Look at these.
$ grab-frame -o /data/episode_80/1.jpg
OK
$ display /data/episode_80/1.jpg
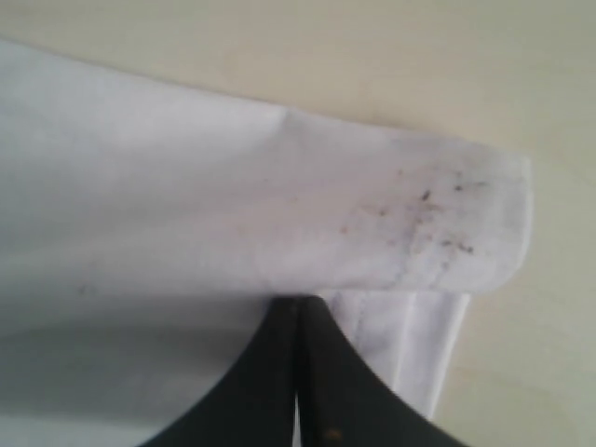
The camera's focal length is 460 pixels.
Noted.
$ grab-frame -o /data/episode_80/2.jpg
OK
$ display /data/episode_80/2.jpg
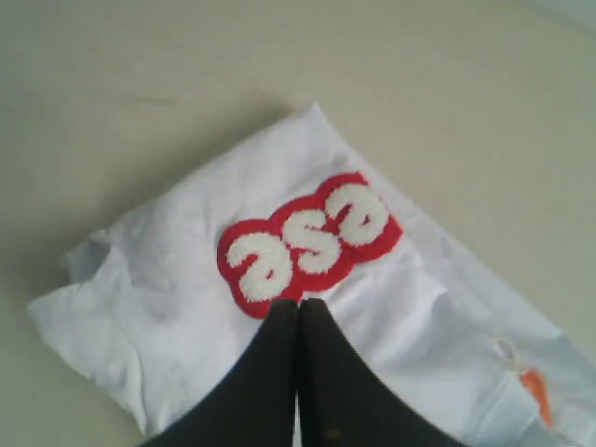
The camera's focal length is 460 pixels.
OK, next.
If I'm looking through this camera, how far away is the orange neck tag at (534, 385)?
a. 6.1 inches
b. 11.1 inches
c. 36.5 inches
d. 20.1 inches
b
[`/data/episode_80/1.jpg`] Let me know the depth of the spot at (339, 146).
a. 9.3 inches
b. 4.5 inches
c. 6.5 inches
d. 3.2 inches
b
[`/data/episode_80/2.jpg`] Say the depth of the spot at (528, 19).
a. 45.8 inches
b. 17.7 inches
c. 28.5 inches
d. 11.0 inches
b
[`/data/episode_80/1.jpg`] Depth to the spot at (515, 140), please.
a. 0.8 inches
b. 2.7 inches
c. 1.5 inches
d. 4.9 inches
d
